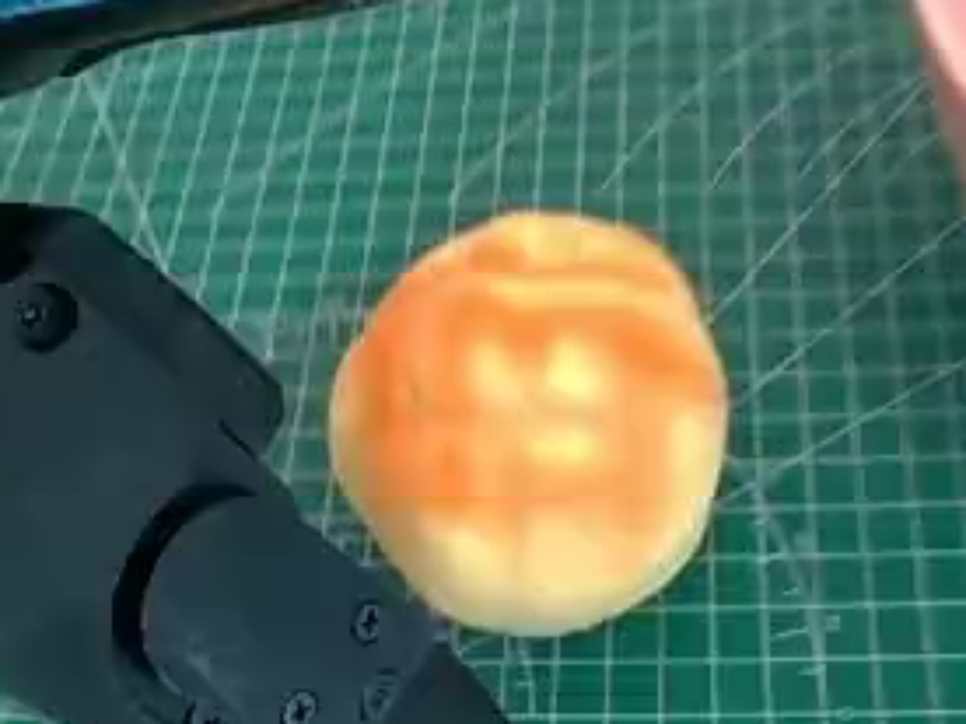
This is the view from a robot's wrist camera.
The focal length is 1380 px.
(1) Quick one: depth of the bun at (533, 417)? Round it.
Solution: 23 cm
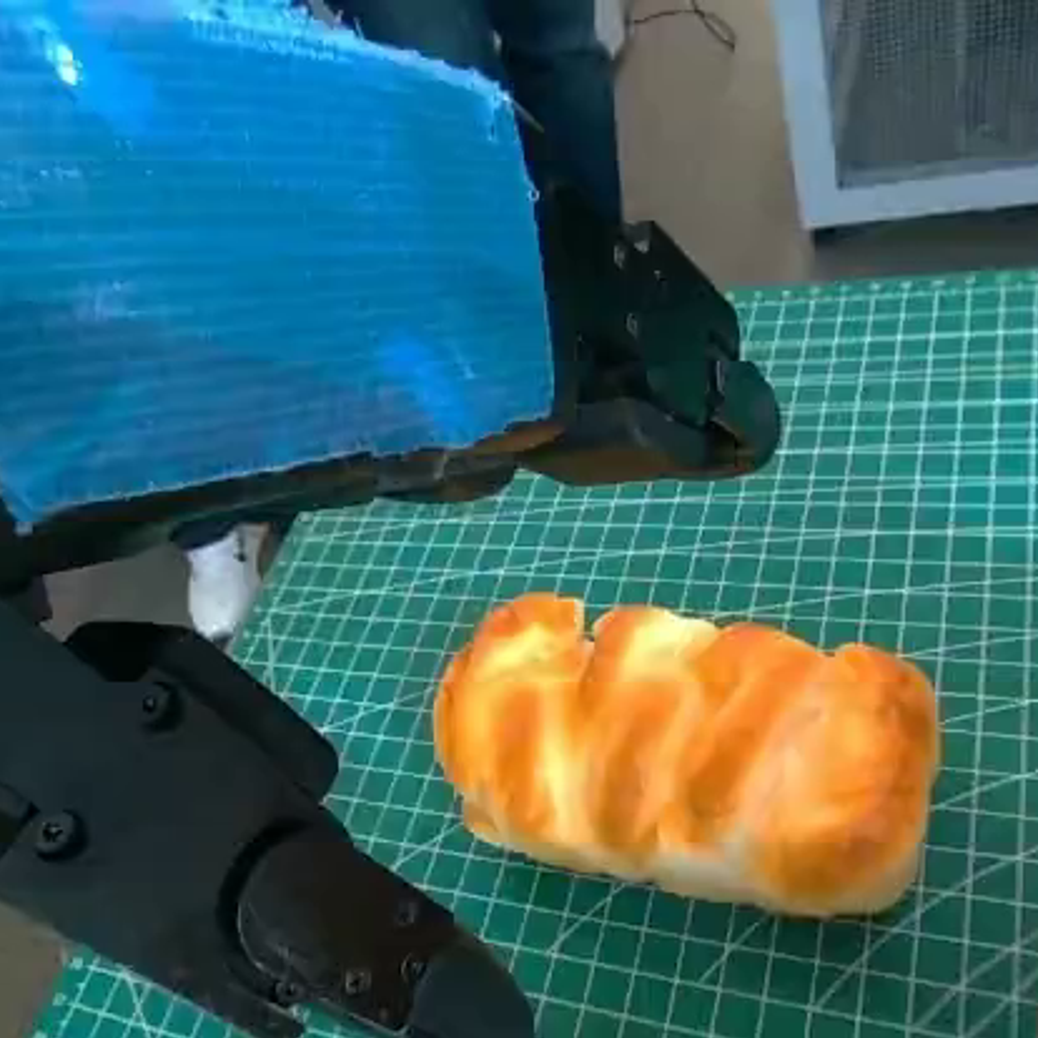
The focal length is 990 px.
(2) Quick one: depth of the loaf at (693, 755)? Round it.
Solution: 20 cm
